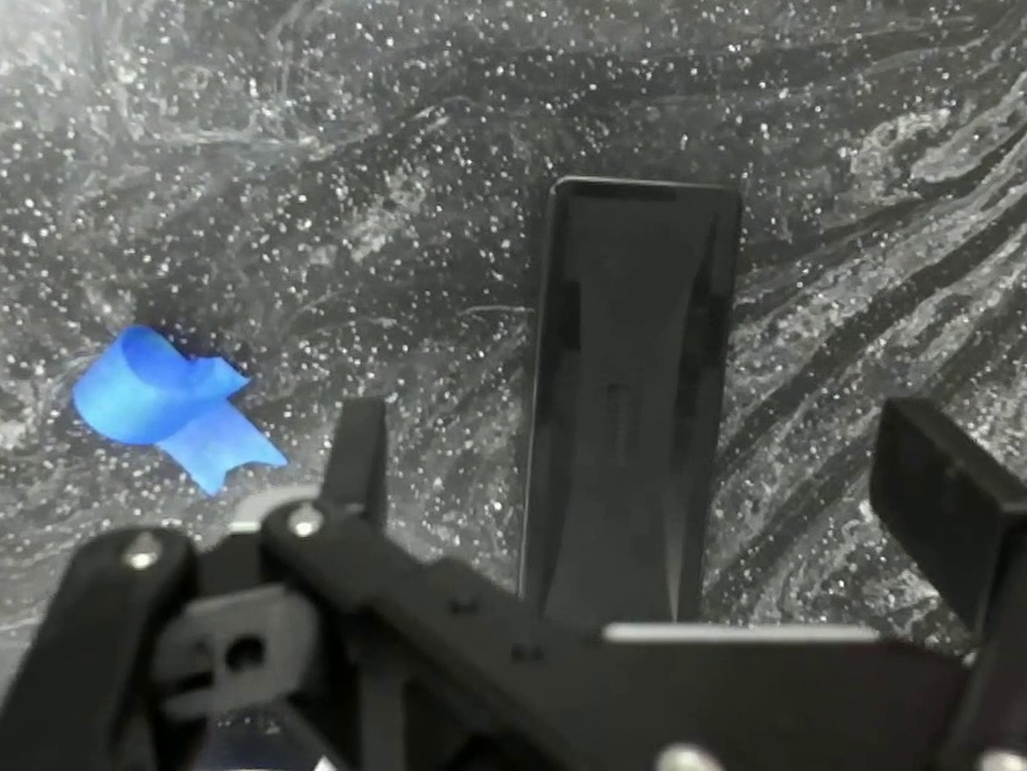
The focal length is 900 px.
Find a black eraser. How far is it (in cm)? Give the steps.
Pixel: (632, 352)
Edge pixels: (533, 397), (721, 409)
Apparent size = √((721 - 533)² + (409 - 397)²) = 188 px
Real size ≈ 5.3 cm
Distance from the camera = focal length × real size / apparent size = 900 × 5.3 / 188 = 25.4 cm
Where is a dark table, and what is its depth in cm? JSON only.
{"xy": [354, 107], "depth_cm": 24.5}
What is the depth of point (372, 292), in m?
0.25
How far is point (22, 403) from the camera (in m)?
0.26
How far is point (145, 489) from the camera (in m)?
0.26
